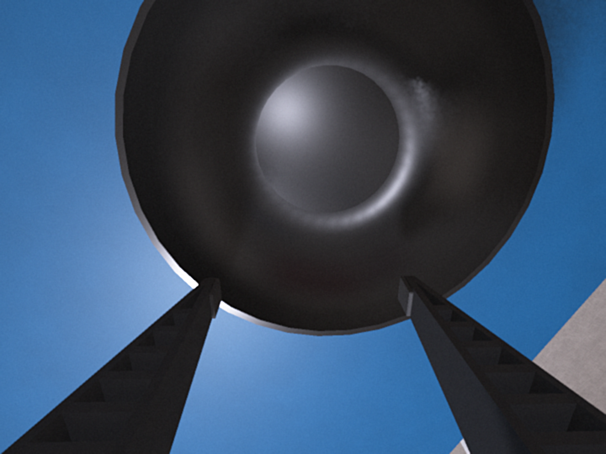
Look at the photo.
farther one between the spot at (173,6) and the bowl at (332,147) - the bowl at (332,147)
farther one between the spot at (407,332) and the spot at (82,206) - the spot at (407,332)
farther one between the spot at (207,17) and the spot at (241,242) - the spot at (241,242)
